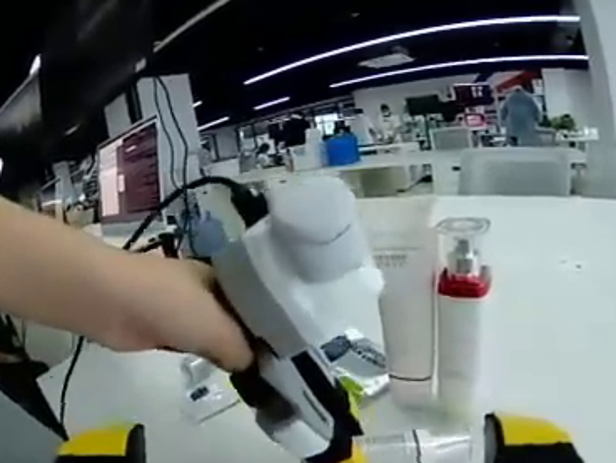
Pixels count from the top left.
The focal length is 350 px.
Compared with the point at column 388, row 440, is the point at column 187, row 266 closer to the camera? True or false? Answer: true
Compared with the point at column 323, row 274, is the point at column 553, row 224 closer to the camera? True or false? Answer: false
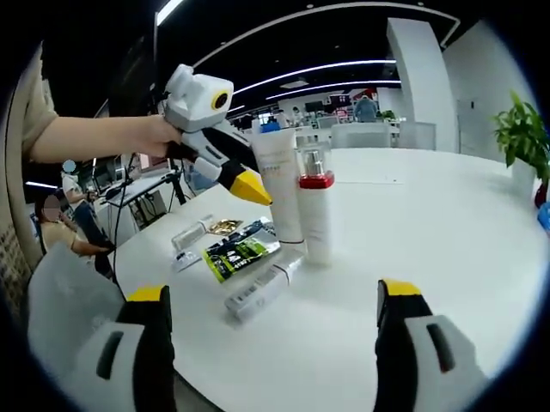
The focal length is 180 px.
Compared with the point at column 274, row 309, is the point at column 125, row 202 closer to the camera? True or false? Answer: false
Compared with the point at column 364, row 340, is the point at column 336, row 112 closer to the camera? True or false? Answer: false
